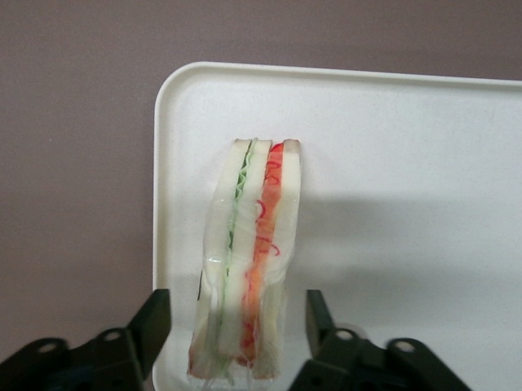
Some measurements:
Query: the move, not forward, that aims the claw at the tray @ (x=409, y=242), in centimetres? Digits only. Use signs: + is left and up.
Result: -12.0, 0.9
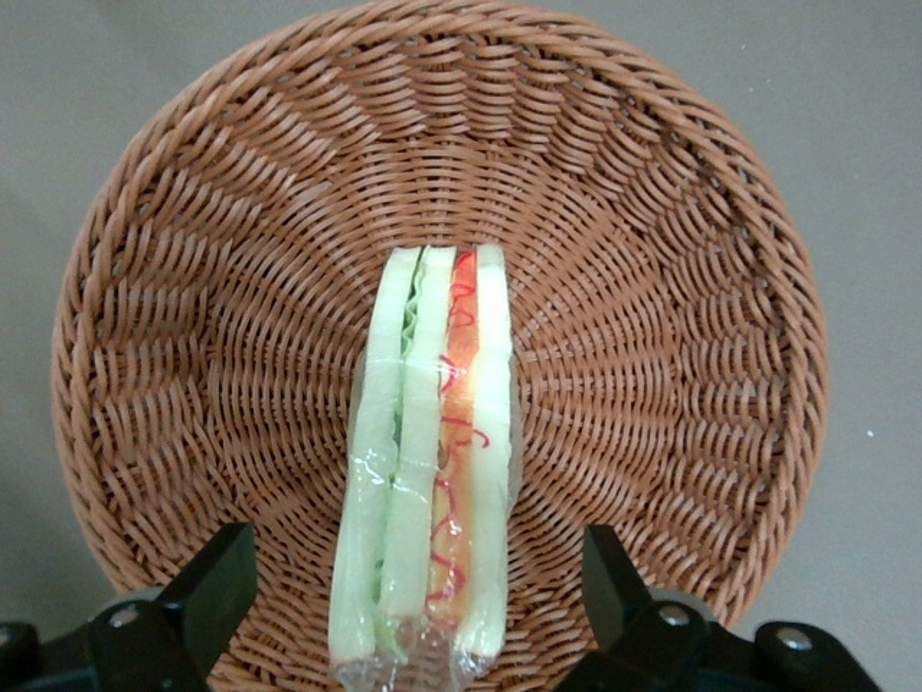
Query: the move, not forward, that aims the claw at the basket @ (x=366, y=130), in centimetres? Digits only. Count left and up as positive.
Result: 2.8, 13.2
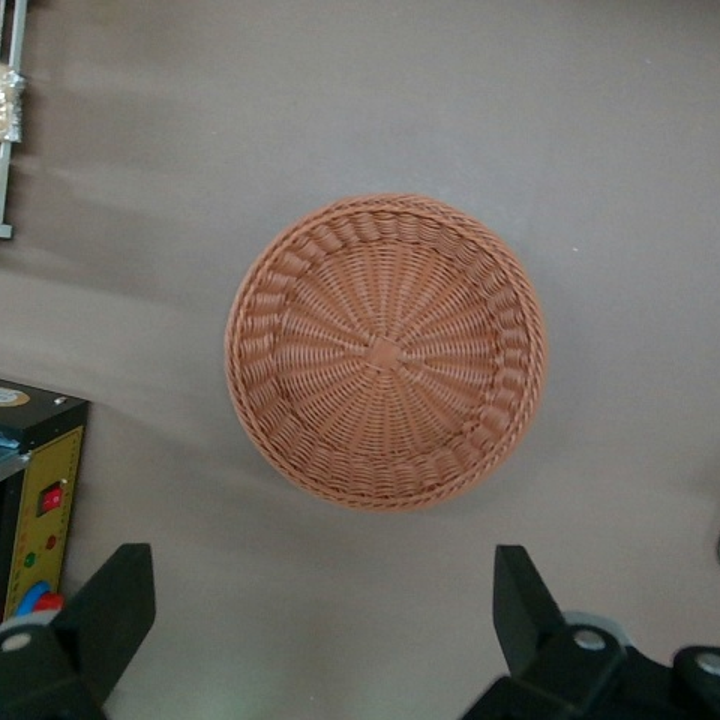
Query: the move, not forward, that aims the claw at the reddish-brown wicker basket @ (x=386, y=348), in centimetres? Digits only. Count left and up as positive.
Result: -2.9, 0.3
